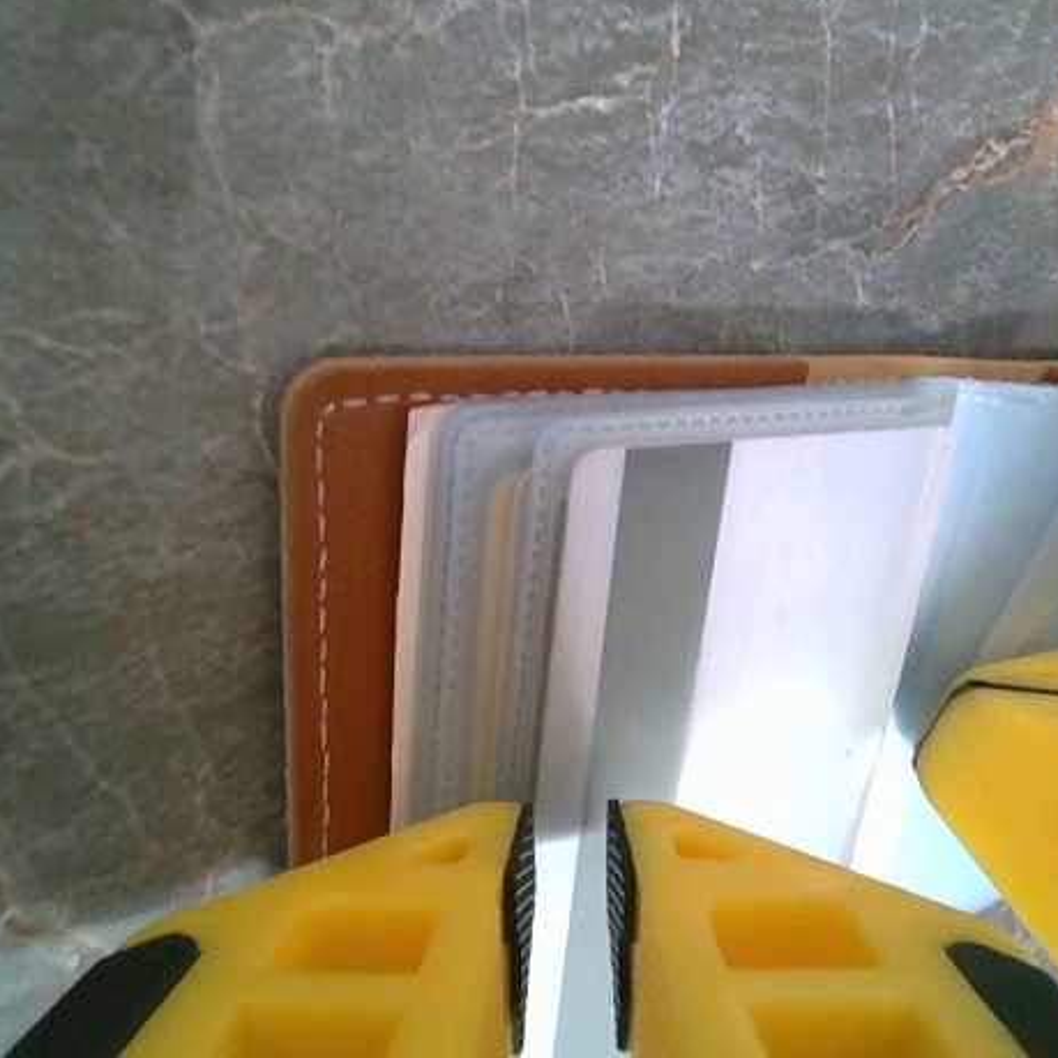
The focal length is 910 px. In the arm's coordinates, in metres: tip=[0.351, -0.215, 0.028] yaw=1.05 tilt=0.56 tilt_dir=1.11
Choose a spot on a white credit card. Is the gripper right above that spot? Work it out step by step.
White credit card: at (754, 621)
Where the gripper would land: (554, 824)
Error right in the picture ≈ 0.026 m
Error up in the picture ≈ 0.016 m
Picture right, in the arm's axes = (cos(yaw), sin(yaw)) = (cos(1.05), sin(1.05)) = (0.498, 0.867)
Picture up, in the arm's axes = (-sin(yaw), cos(yaw)) = (-0.867, 0.498)
Move = error right × picture right + error up × picture up = 0.026 × (0.498, 0.867) + 0.016 × (-0.867, 0.498) = (-0.001, 0.031) m
New position = tip + move = (0.351, -0.215) + (-0.001, 0.031) = (0.350, -0.184) m
Distance to move = √((-0.001)² + 0.031²) = 0.031 m
Lined up (within 0.02 m)? 0.031 ≥ 0.02, so no
